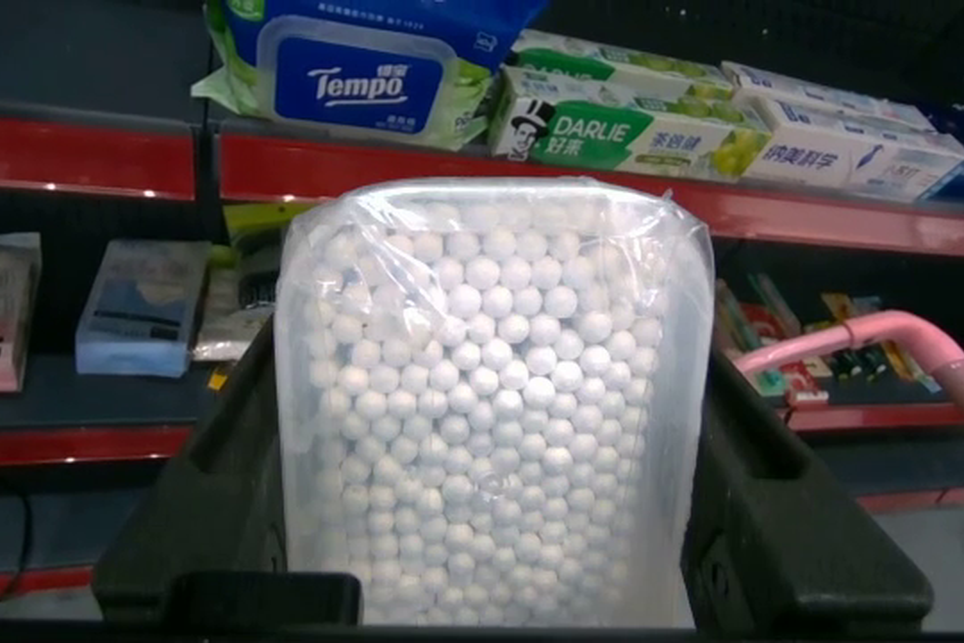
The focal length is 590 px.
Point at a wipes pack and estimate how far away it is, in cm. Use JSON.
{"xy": [357, 72], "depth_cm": 34.4}
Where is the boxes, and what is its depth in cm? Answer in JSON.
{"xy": [625, 124], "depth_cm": 42.1}
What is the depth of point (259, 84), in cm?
35.1
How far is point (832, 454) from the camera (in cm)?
129.8
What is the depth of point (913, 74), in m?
0.836
